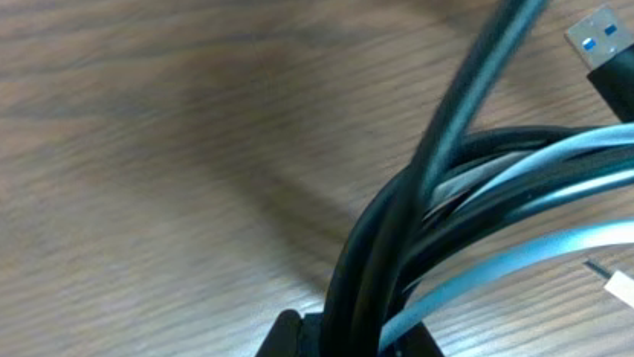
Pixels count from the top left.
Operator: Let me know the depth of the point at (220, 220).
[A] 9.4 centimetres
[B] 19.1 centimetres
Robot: B
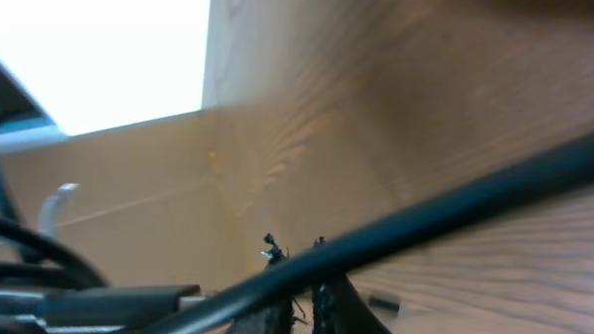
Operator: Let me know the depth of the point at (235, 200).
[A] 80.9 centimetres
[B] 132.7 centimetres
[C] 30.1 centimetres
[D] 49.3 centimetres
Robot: A
